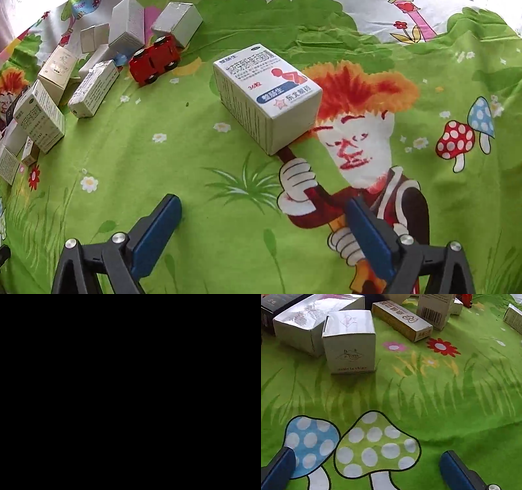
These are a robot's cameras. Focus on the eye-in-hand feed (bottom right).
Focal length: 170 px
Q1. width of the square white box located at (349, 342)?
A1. 4.0 centimetres

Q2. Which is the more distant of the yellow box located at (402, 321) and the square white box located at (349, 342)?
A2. the yellow box

